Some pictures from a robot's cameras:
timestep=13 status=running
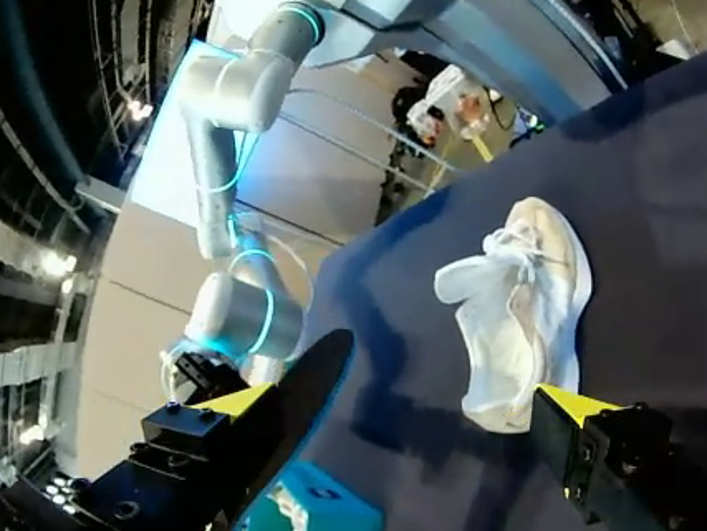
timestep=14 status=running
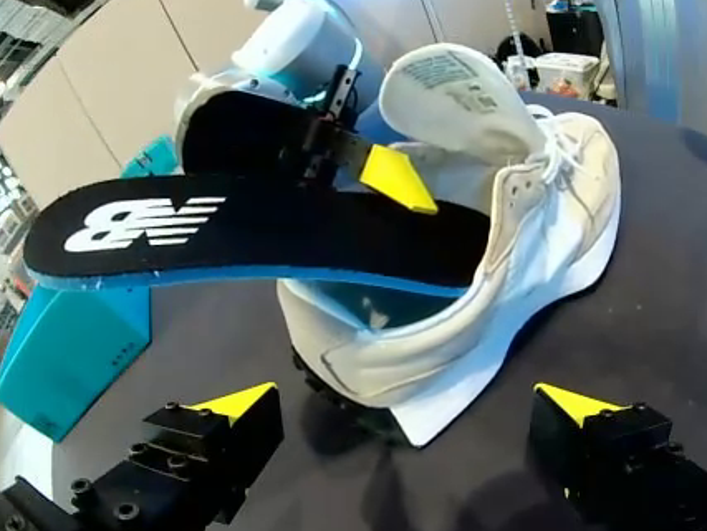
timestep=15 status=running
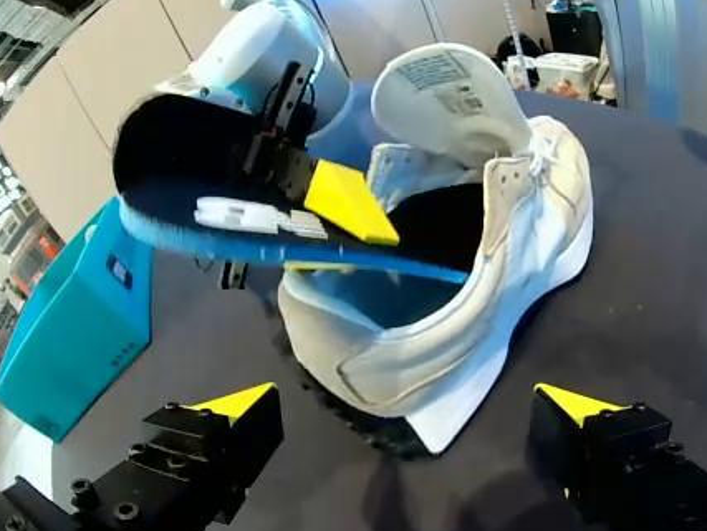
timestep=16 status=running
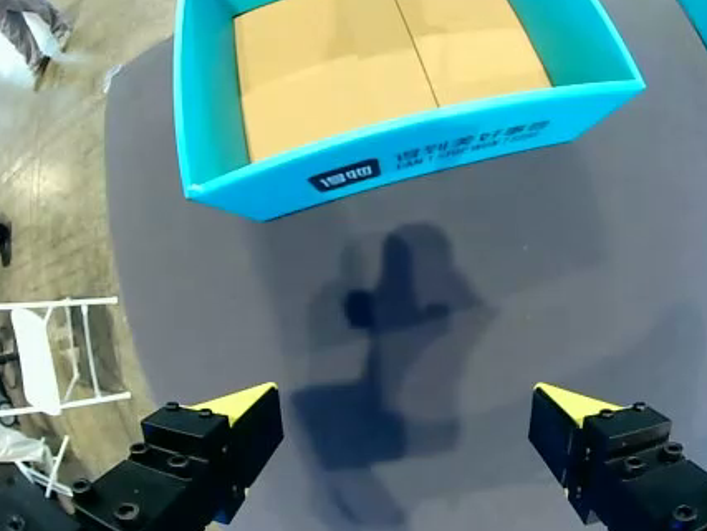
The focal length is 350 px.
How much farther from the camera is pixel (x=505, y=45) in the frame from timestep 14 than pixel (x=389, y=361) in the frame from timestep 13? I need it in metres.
1.36 m
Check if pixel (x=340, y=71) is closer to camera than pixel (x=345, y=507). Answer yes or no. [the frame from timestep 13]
no
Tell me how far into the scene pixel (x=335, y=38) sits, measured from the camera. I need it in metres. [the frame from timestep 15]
around 1.85 m
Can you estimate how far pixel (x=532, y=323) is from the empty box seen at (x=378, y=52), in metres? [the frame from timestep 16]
around 0.35 m
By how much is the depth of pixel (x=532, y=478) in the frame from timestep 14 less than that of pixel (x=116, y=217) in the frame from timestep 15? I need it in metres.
0.40 m
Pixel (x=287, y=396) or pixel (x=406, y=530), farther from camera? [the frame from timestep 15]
pixel (x=287, y=396)
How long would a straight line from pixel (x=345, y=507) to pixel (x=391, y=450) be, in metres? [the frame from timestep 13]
around 0.13 m
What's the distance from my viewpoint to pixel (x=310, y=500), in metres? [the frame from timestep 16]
around 0.36 m
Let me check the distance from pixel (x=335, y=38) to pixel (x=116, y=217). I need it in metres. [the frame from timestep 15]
around 1.88 m
